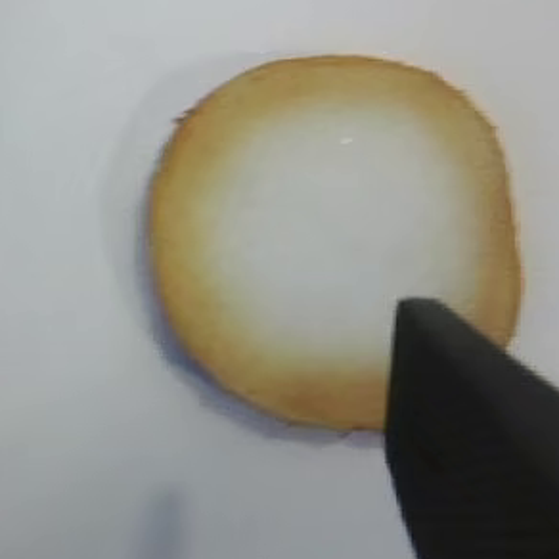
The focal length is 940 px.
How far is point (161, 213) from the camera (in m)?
0.234
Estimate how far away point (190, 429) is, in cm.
25.1
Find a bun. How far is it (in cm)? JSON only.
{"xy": [330, 236], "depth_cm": 23.2}
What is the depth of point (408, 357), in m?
0.112
